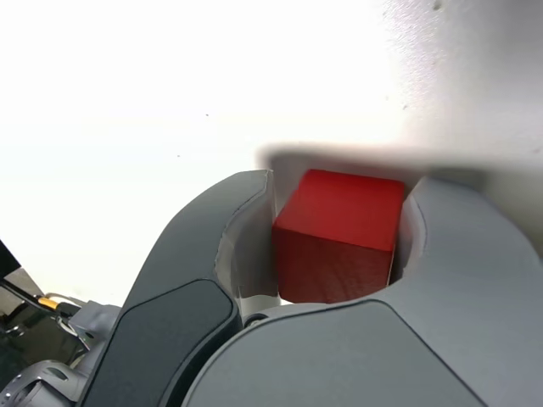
### How far does the red cube at (338, 232) sit from point (446, 337)?
A) 2.1 inches
B) 0.6 inches
C) 1.1 inches
D) 3.8 inches
A

### What's the camera's distance to the red cube at (338, 232)?
A) 4.1 inches
B) 2.7 inches
C) 6.5 inches
A

### How much is the distance from point (436, 58) to point (433, 120)?
A) 0.8 inches
B) 1.5 inches
A

### When you look at this picture and think about how far things are from the camera, which would you say is nearer, point (436, 58) or point (392, 170)?
A) point (436, 58)
B) point (392, 170)
A

### i need the depth for point (433, 120)
A) 1.6 inches
B) 2.6 inches
C) 4.3 inches
C

### How much distance separates the camera from point (446, 337)?
A) 2.2 inches
B) 3.5 inches
C) 1.3 inches
A

